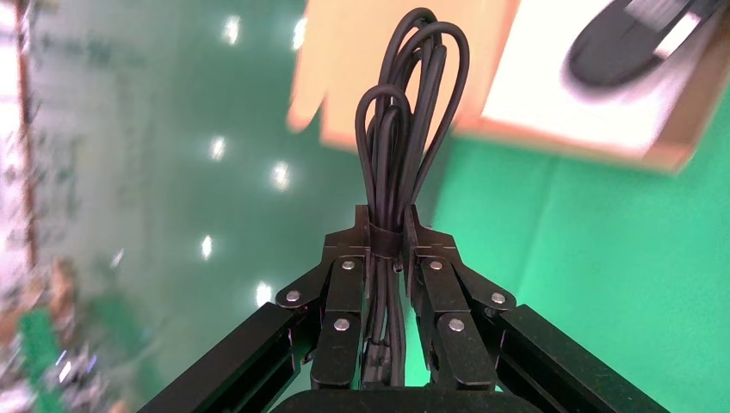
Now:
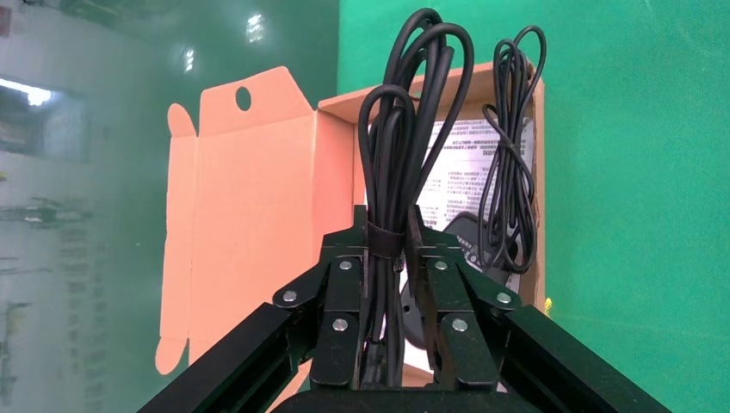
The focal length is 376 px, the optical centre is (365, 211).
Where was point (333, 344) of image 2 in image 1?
on the gripper
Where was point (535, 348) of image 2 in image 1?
on the gripper
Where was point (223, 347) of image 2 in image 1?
on the gripper
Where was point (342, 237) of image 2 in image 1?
on the gripper
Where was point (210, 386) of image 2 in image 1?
on the gripper
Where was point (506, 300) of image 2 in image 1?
on the gripper
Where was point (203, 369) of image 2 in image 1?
on the gripper
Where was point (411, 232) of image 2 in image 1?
on the gripper
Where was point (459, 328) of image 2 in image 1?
on the gripper
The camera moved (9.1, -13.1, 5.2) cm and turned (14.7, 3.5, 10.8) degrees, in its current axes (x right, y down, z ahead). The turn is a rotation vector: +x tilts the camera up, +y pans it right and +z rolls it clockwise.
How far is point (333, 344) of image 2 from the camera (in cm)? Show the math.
Match in image 1: it moves with the camera, so can't triangulate
Depth by eye ≈ 8.8 cm
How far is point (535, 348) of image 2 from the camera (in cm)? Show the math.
Match in image 1: it moves with the camera, so can't triangulate
Depth by eye ≈ 9.3 cm
